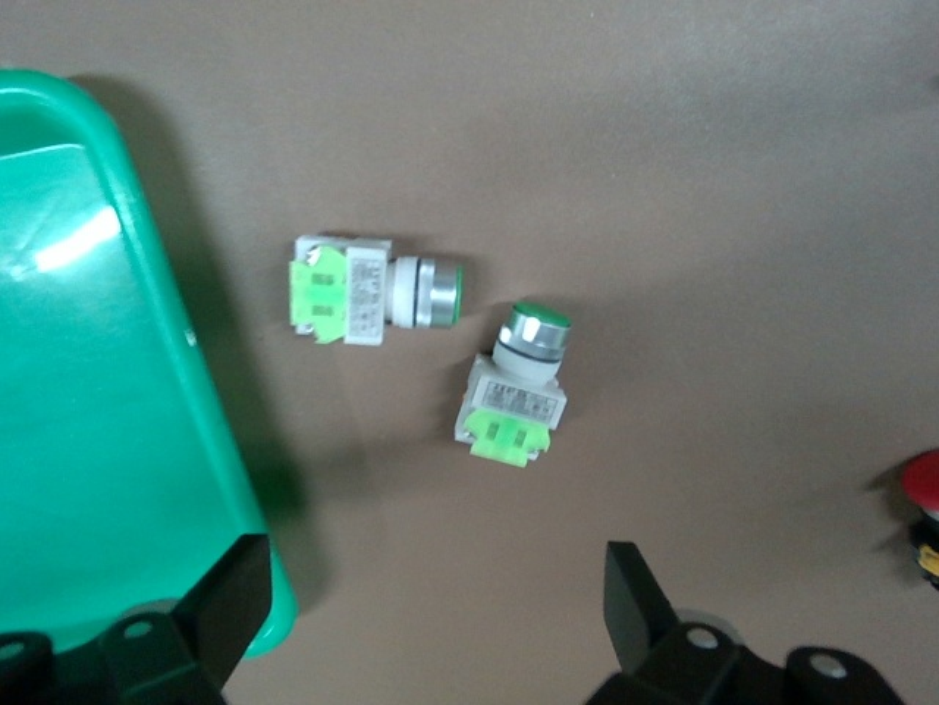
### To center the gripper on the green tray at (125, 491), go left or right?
left

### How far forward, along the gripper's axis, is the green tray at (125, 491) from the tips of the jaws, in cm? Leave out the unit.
9.4

